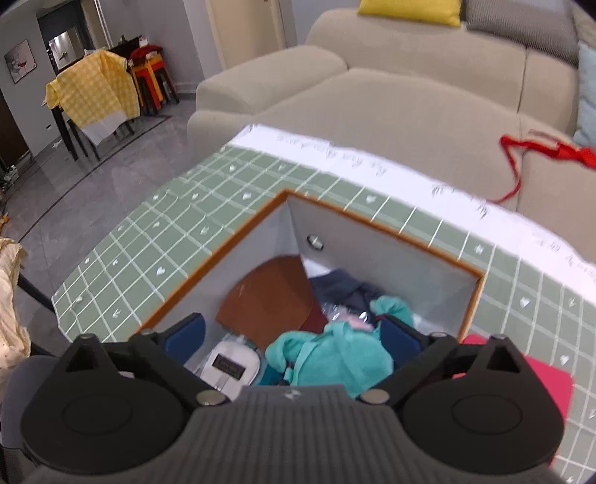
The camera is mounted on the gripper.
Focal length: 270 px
* **depth at the orange-rimmed white box located at (387, 261):** 0.26 metres
* **closer to camera (the white slipper located at (231, 369) vs the spot at (407, 341)):** the spot at (407, 341)
* **range delta the green checked cloth located at (186, 231) minus the spot at (238, 371):** 0.19 metres
